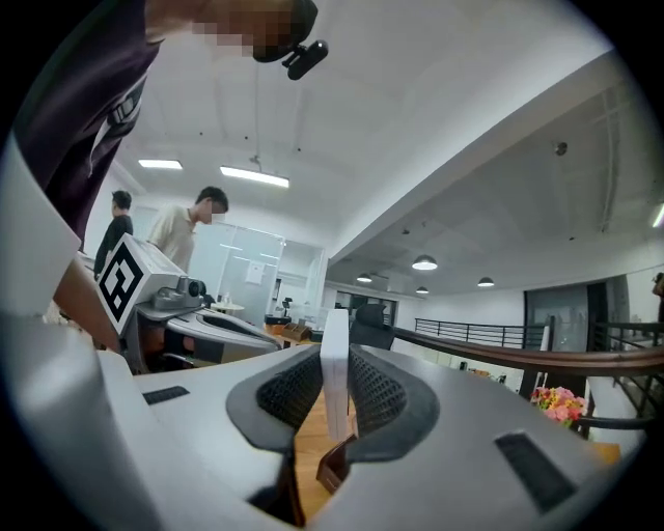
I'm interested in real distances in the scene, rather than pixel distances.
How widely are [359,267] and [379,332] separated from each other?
5.491m

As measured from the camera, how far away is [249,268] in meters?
3.450

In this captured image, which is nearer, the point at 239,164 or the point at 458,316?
the point at 239,164

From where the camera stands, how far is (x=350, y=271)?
665.6cm

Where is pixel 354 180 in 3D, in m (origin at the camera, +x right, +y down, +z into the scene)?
(0.473, -1.995, 3.426)

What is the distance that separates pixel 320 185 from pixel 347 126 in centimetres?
164.2

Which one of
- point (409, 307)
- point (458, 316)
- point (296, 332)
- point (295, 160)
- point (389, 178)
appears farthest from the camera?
point (409, 307)

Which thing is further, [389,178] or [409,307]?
[409,307]

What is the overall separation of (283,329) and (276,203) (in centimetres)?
360.0

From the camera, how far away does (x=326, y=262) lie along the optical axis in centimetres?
399.1

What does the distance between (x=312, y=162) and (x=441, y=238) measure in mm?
3985

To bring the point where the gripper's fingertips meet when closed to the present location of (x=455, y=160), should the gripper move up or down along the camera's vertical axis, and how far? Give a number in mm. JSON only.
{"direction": "up", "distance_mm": 874}

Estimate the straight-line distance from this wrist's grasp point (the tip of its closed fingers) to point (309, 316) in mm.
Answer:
2053

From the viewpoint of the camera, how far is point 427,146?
1202 millimetres

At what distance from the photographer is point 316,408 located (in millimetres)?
466

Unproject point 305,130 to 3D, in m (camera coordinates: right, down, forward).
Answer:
(-0.535, -2.527, 2.372)

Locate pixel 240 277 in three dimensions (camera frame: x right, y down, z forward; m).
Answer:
(-2.198, 0.280, 3.349)

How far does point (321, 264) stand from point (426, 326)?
6670 millimetres

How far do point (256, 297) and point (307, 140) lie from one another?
139.31 inches

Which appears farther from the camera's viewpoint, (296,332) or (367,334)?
(296,332)

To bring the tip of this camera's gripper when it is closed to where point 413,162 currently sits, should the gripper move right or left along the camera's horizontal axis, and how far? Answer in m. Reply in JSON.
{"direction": "right", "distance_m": 0.859}

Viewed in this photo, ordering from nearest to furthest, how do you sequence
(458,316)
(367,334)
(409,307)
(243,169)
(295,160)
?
(367,334) → (243,169) → (295,160) → (458,316) → (409,307)

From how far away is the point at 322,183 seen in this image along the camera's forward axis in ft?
11.871

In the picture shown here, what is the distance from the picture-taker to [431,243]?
4.410 m

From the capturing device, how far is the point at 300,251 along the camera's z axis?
4.312 metres

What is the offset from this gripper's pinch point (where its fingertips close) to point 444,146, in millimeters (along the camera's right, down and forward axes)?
(949, -1069, 878)

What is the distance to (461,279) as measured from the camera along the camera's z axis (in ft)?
17.997
